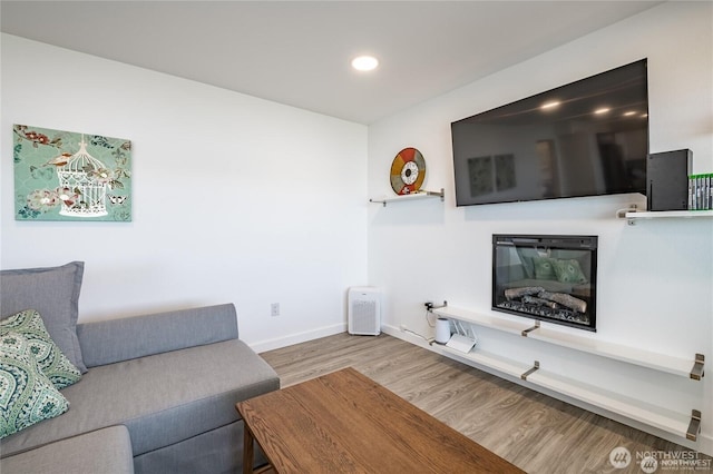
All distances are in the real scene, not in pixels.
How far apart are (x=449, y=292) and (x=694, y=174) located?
1.72 meters

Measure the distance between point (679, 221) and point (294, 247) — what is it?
9.10 ft

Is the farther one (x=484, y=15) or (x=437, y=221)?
(x=437, y=221)

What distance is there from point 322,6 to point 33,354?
213 cm

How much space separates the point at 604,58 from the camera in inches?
75.2

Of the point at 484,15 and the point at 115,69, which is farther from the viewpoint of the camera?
the point at 115,69

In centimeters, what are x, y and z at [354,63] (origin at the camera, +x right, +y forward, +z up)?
(-1, 228, 126)

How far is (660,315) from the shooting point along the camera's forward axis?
1729 mm

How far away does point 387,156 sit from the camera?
3.44 meters

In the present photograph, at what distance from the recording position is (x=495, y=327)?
2242 millimetres

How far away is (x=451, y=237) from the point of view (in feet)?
9.18

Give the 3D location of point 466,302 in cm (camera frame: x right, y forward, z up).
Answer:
(94, 268, -56)

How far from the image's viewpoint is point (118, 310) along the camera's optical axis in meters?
2.28

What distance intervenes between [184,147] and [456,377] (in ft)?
9.32

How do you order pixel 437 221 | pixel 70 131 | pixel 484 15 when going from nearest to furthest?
pixel 484 15 → pixel 70 131 → pixel 437 221

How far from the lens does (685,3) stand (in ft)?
5.35

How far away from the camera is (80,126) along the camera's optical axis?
2.13m

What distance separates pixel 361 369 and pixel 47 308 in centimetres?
202

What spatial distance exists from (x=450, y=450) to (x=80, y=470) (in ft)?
3.77

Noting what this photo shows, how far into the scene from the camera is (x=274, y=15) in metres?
1.76

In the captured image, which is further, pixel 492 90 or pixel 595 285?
pixel 492 90

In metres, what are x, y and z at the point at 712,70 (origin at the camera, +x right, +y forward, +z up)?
(1.78, 1.56, 0.83)

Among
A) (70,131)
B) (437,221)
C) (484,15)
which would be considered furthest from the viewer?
(437,221)
